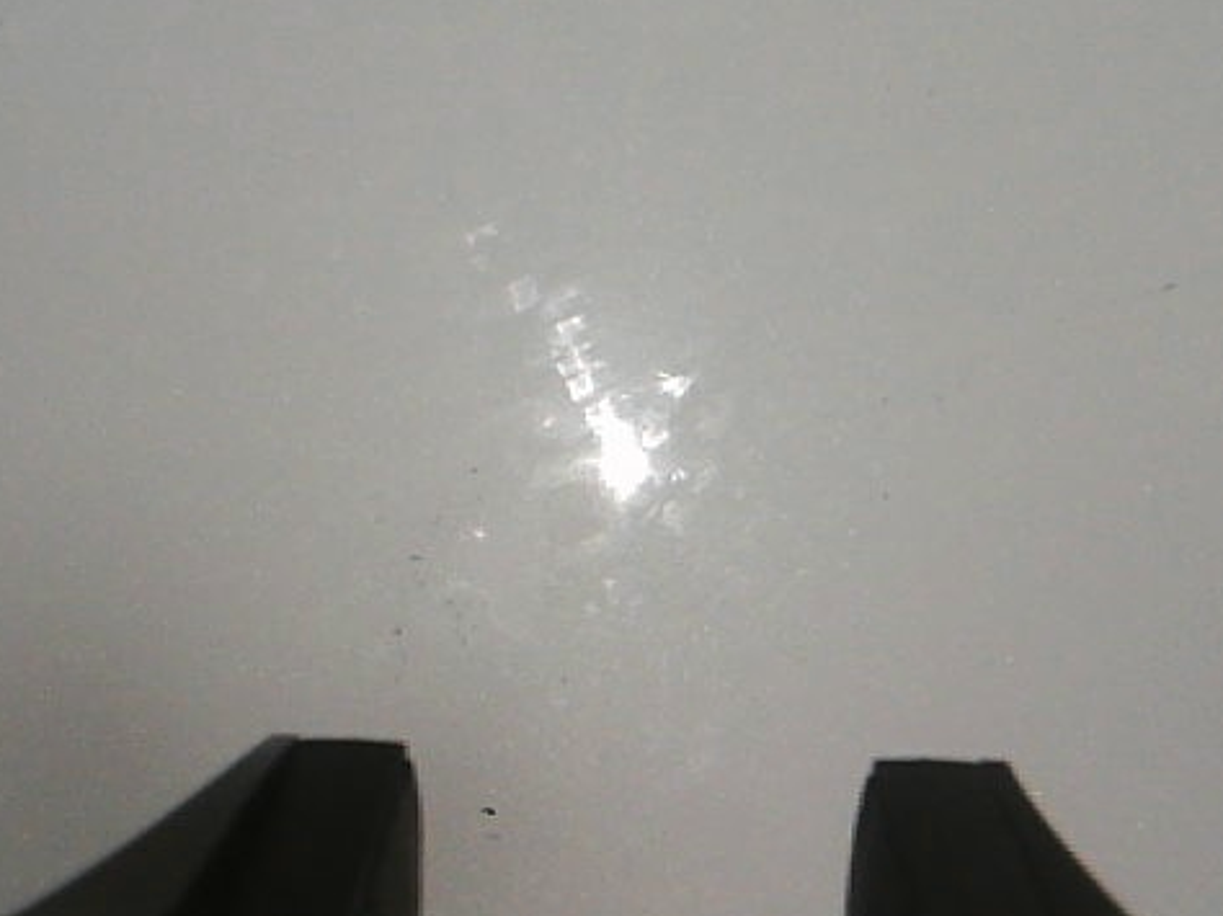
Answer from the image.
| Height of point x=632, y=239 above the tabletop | 0.0 cm |
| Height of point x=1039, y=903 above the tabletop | 19.8 cm |
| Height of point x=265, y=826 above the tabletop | 19.6 cm |
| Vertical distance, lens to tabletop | 29.5 cm |
